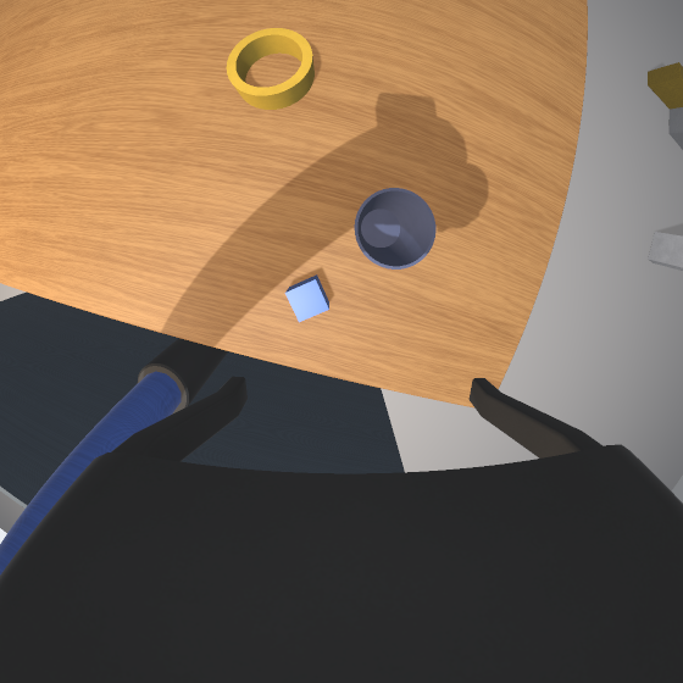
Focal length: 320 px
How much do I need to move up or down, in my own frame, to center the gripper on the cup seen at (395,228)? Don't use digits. Eight centimetres up.
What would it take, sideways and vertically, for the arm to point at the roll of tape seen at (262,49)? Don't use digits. Ten centimetres to the left, then thirty-two centimetres up.
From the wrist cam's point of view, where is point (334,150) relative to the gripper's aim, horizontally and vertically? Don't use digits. Two centimetres to the left, then seventeen centimetres up.
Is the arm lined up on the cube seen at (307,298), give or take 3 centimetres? No.
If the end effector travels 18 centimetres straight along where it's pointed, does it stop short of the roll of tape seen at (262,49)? Yes.
